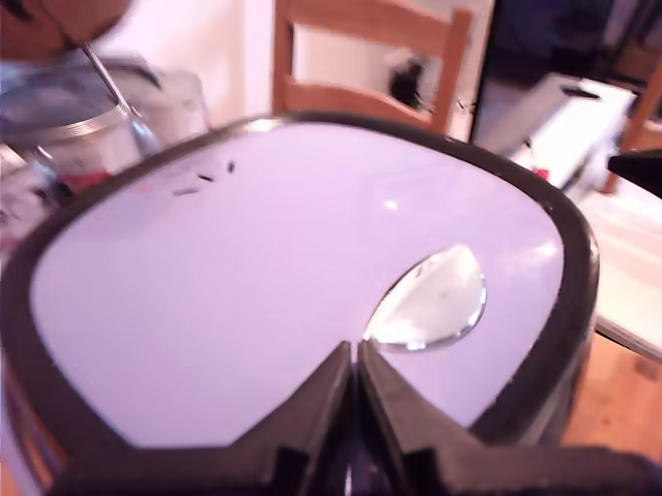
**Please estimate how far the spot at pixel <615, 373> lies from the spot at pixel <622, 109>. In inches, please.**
67.7 inches.

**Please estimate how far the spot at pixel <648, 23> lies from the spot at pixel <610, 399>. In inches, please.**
105.2 inches.

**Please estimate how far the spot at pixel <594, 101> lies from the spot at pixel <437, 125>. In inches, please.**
54.7 inches.

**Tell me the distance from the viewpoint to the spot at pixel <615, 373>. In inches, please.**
15.5 inches.

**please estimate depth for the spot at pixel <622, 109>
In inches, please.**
69.3 inches.

